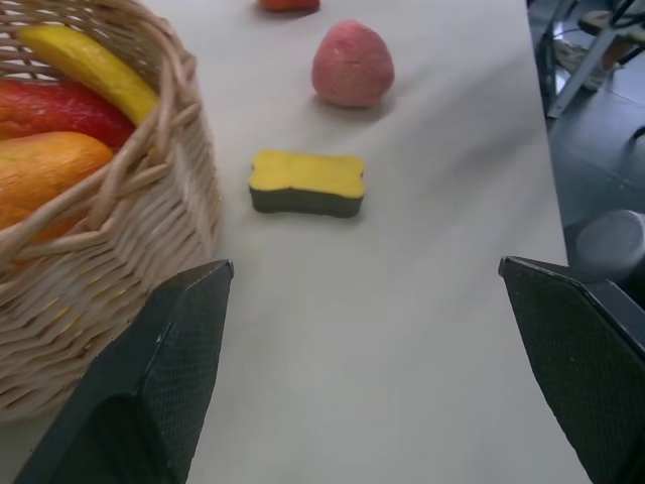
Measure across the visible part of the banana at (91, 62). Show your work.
Real size ≈ 2.3 cm
Endpoints: (78, 81), (103, 47)
Apparent size = √((103 − 78)² + (81 − 47)²) = 42 px
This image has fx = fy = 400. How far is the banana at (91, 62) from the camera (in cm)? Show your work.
Distance from the camera = focal length × real size / apparent size = 400 × 2.3 / 42 = 21.9 cm
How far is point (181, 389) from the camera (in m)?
0.068
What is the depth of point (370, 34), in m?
0.286
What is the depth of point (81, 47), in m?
0.208
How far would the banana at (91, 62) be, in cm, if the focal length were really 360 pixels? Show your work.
Distance from the camera = focal length × real size / apparent size = 360 × 2.3 / 42 = 19.7 cm
